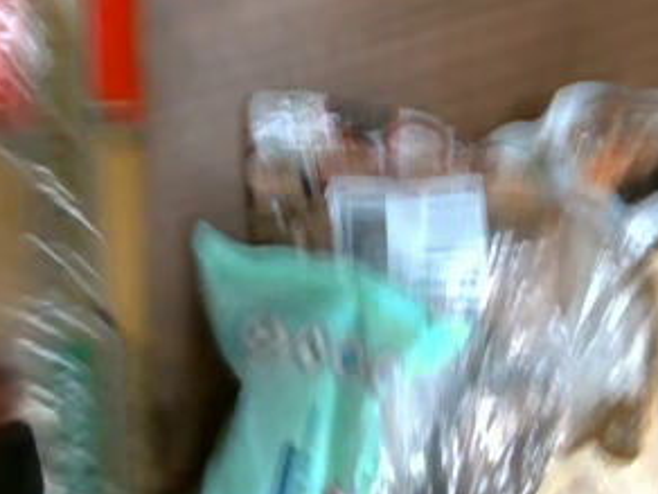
Input: Find the true width of the white label located at (x=411, y=224).
Output: ~5 centimetres
Input: How far is the white label located at (x=411, y=224) away from the teal packet located at (x=330, y=337)?
Output: ~5 centimetres
Input: Depth reading at the teal packet?
Output: ~22 centimetres
